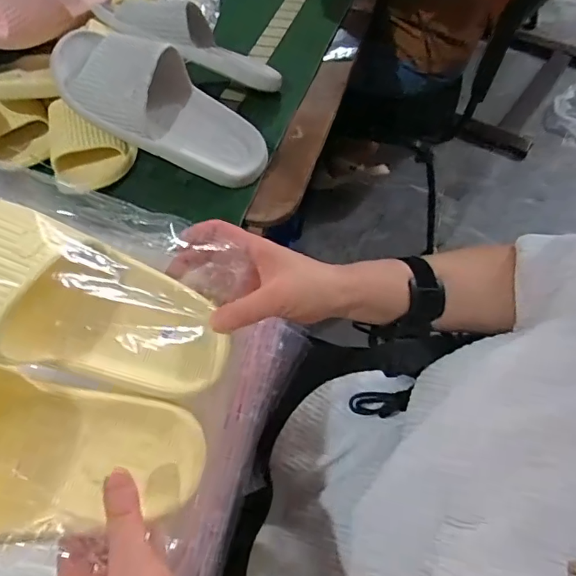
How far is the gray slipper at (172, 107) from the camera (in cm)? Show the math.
Opposite edges: (52, 48), (268, 157)
Physical span across the line of sight ~ 29.2 cm
Span in pixels = sqrt((268 - 52)**2 + (157 - 48)**2) = 242 px
Focal length ~ 480 px
Depth = focal length * physical span / span in pixels = 480 * 29.2 / 242 = 57.9 cm
